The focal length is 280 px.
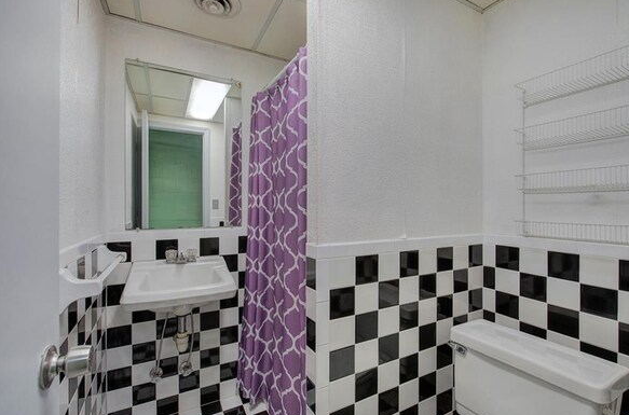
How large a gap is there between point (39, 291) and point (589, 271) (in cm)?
159

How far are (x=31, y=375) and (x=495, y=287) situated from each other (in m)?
1.59

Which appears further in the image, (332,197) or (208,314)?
(208,314)

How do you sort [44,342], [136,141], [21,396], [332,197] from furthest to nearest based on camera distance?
[136,141]
[332,197]
[44,342]
[21,396]

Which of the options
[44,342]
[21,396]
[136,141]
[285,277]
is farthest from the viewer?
[136,141]

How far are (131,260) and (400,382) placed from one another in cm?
145

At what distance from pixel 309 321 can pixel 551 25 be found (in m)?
1.60

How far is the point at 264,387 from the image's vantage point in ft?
5.16

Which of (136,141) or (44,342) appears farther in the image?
(136,141)

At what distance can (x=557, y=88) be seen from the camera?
1.15 meters

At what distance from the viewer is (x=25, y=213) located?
0.42 metres

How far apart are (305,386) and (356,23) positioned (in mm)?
1411

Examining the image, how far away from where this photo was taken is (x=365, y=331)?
106 cm

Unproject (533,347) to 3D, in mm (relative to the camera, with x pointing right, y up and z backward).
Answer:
(797, -509, -991)

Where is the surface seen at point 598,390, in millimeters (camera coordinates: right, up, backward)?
(799, -516, -760)

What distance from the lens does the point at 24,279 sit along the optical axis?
42 cm

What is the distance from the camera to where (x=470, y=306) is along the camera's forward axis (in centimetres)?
136

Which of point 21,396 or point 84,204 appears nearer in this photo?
point 21,396

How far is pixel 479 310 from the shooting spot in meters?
1.38

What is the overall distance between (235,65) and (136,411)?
2047mm

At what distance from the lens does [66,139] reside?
0.94m

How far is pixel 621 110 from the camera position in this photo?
3.22 ft

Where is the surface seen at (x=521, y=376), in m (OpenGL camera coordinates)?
(0.71, -0.58, -0.93)
